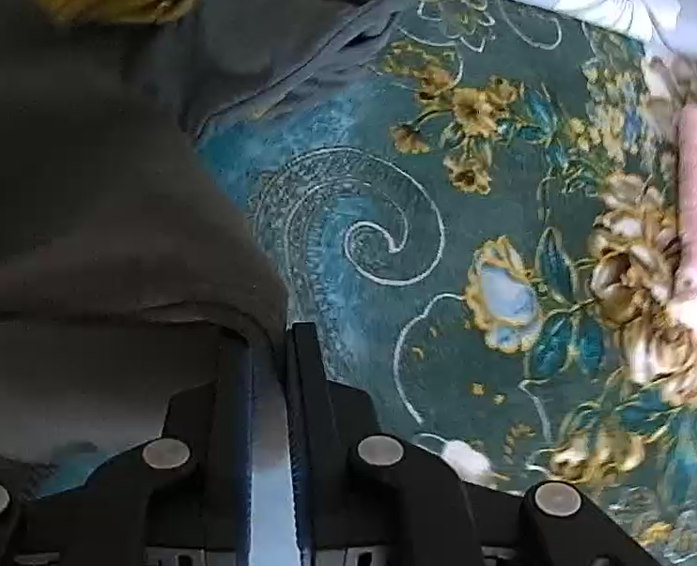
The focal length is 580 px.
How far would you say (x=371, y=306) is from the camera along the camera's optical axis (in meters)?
0.417

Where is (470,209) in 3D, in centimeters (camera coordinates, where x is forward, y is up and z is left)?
(44.8, 5.5, -9.7)

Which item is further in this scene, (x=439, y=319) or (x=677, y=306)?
(x=677, y=306)

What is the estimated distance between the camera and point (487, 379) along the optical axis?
433 millimetres

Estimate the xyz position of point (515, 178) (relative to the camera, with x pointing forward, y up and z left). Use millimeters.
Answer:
(464, 83, -141)

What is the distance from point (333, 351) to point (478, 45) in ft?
0.957

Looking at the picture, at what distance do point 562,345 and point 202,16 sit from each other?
1.221 feet

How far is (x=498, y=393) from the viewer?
1.425 feet

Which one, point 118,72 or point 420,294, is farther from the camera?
point 420,294

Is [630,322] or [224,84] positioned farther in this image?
[630,322]

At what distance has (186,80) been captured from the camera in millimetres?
352

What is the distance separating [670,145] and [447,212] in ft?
0.937

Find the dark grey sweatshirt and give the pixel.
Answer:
(0, 205)

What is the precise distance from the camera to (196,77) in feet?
1.151

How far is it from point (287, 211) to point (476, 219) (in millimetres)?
151

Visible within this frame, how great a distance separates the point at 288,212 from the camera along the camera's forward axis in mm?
409

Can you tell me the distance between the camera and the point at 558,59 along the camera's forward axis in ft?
1.624

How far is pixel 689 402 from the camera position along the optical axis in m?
0.489
